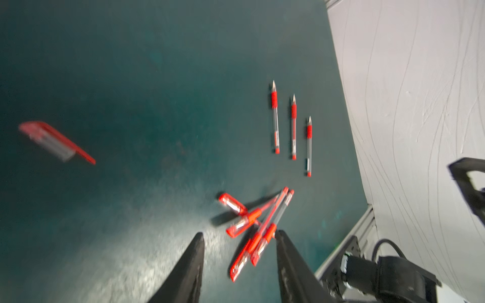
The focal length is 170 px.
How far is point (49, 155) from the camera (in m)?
0.140
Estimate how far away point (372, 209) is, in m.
0.619
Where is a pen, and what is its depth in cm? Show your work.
Location: (273, 86)
Edge pixels: (273, 80), (277, 153)
Size in pixels = √((277 - 273)² + (153 - 80)²) = 73 px
True size ≈ 13.7 cm
Depth = focal length · true size / size in pixels = 170 · 13.7 / 73 = 31.9 cm
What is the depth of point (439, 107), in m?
0.477
